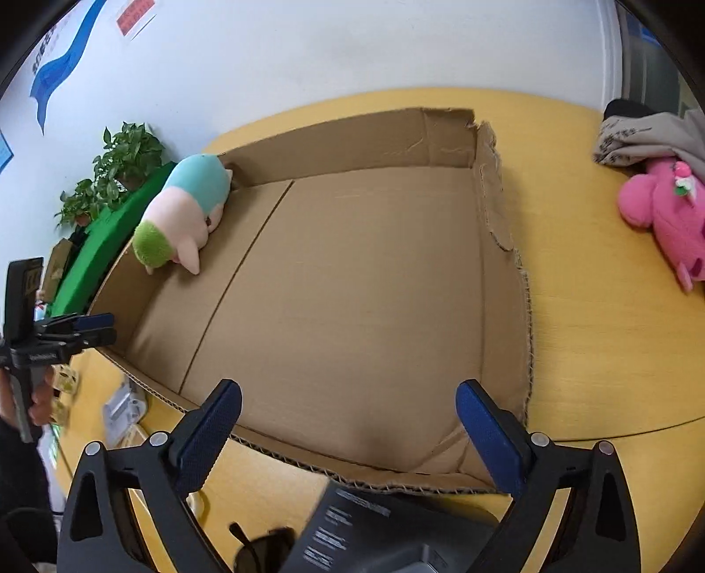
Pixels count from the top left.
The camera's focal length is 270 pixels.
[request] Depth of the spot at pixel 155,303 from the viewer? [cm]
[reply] 30.0
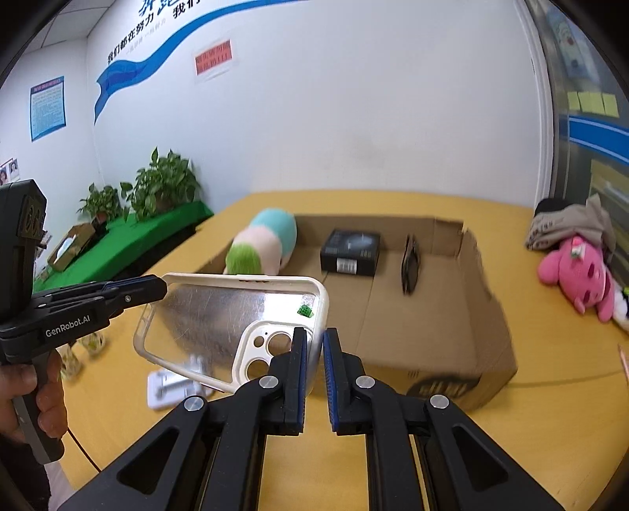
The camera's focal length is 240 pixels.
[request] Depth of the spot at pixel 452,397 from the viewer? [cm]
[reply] 18.1
